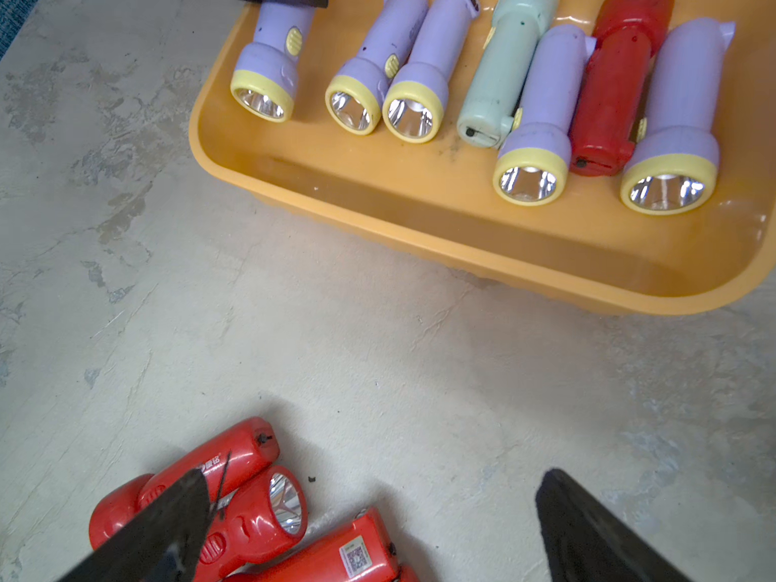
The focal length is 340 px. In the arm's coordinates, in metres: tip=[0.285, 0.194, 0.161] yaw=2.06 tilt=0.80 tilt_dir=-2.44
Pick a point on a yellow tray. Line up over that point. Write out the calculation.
Yellow tray: pixel (604, 258)
Spot straight below the gripper: (421, 450)
Offset right in the picture ≈ 0.130 m
Offset up in the picture ≈ 0.118 m
Picture right, in the arm's axes = (cos(yaw), sin(yaw)) = (cos(2.06), sin(2.06)) = (-0.470, 0.883)
Picture up, in the arm's axes = (-sin(yaw), cos(yaw)) = (-0.883, -0.470)
Move = offset right × picture right + offset up × picture up = 0.130 × (-0.470, 0.883) + 0.118 × (-0.883, -0.470) = (-0.165, 0.059) m
Goal = tip + move = (0.285, 0.194) + (-0.165, 0.059) = (0.120, 0.253) m
Distance to move = √((-0.165)² + 0.059²) = 0.175 m
Lined up to begin with (within 0.02 m)? 0.175 ≥ 0.02, so no
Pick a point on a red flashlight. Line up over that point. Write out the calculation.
Red flashlight: pixel (631, 21)
Spot straight below the gripper: (421, 450)
Offset right in the picture ≈ 0.156 m
Offset up in the picture ≈ 0.260 m
Picture right, in the arm's axes = (cos(yaw), sin(yaw)) = (cos(2.06), sin(2.06)) = (-0.470, 0.883)
Picture up, in the arm's axes = (-sin(yaw), cos(yaw)) = (-0.883, -0.470)
Move = offset right × picture right + offset up × picture up = 0.156 × (-0.470, 0.883) + 0.260 × (-0.883, -0.470) = (-0.303, 0.016) m
Goal = tip + move = (0.285, 0.194) + (-0.303, 0.016) = (-0.018, 0.210) m
Distance to move = √((-0.303)² + 0.016²) = 0.303 m
Lined up to begin with (within 0.02 m)? 0.303 ≥ 0.02, so no
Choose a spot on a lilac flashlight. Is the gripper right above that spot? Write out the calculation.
Lilac flashlight: pixel (264, 77)
Spot straight below the gripper: (421, 450)
Offset right in the picture ≈ -0.103 m
Offset up in the picture ≈ 0.246 m
Picture right, in the arm's axes = (cos(yaw), sin(yaw)) = (cos(2.06), sin(2.06)) = (-0.470, 0.883)
Picture up, in the arm's axes = (-sin(yaw), cos(yaw)) = (-0.883, -0.470)
Move = offset right × picture right + offset up × picture up = -0.103 × (-0.470, 0.883) + 0.246 × (-0.883, -0.470) = (-0.169, -0.207) m
Goal = tip + move = (0.285, 0.194) + (-0.169, -0.207) = (0.116, -0.013) m
Distance to move = √((-0.169)² + (-0.207)²) = 0.267 m
Lined up (within 0.02 m)? 0.267 ≥ 0.02, so no
